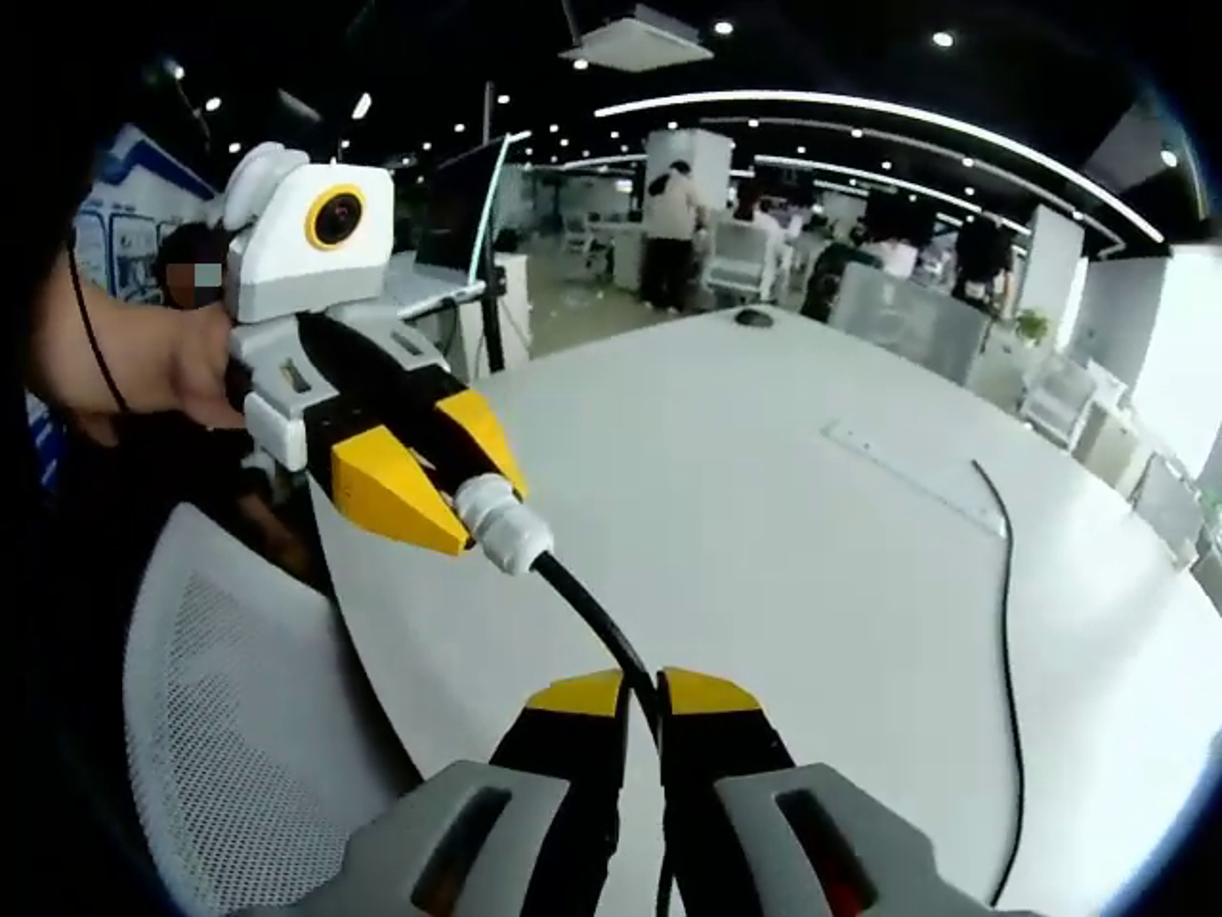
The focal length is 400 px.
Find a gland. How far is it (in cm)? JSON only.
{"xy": [501, 526], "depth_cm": 10.8}
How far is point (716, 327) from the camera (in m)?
0.861
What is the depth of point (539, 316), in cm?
319.6
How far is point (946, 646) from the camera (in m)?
0.249
